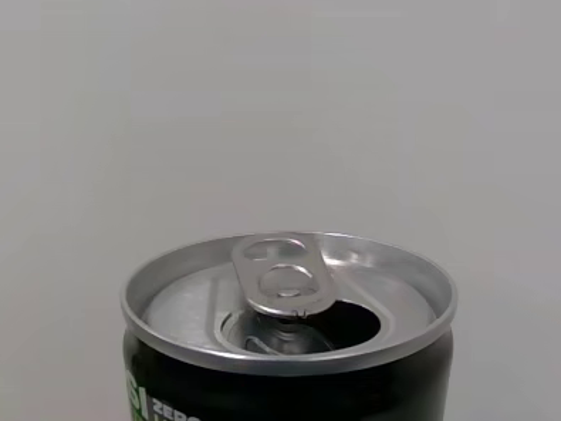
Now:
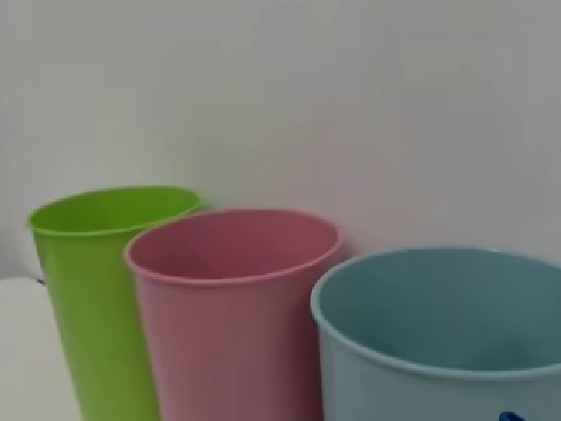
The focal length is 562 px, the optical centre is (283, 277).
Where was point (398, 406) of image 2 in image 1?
out of view
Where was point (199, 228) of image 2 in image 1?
out of view
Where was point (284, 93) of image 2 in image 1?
[20, 308]
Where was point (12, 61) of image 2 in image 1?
out of view
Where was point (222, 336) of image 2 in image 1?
out of view
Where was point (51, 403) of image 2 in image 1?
out of view
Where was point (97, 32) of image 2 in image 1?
out of view
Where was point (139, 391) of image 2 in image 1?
out of view
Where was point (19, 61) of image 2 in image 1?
out of view
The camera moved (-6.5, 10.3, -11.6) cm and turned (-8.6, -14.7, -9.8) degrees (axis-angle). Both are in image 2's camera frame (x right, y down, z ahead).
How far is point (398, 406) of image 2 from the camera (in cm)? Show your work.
Match in image 1: out of view, so can't triangulate
Depth ~ 26.4 cm
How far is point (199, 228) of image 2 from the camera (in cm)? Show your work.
Match in image 1: out of view, so can't triangulate
Depth ~ 49.2 cm
